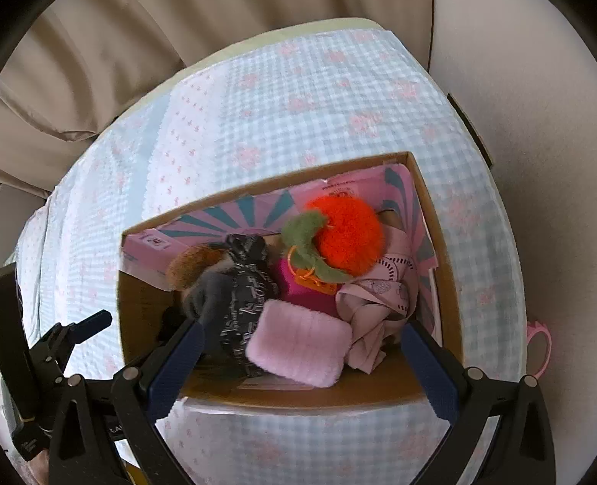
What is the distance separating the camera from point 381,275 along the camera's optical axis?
18.2 centimetres

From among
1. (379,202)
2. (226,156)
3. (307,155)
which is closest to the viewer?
(379,202)

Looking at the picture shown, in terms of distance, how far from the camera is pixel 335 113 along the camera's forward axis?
0.285m

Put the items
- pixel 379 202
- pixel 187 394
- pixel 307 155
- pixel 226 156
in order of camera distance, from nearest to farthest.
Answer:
pixel 187 394, pixel 379 202, pixel 307 155, pixel 226 156

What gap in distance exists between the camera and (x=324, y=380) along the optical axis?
0.135m

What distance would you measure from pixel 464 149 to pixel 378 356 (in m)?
0.258

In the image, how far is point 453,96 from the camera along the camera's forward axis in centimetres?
42.2

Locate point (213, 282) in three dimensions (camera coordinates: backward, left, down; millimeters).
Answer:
(-203, 78, 36)

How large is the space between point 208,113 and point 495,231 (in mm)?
475

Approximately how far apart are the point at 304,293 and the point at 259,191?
9.1 centimetres

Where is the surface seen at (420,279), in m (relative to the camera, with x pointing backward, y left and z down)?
(-0.170, -0.099, 0.029)

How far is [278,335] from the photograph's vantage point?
146 mm

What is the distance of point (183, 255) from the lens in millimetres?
244

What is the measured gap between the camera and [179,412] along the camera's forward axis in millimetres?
243

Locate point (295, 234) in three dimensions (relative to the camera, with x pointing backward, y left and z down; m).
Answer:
(-0.170, 0.002, -0.006)

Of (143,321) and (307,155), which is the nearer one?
(143,321)

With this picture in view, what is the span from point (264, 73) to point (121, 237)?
0.369 meters

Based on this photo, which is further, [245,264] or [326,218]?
[245,264]

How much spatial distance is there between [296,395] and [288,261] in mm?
106

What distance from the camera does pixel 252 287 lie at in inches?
6.94

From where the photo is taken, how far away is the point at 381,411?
7.00 inches

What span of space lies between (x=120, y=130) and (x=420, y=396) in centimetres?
84.4

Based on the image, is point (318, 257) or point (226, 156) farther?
point (226, 156)
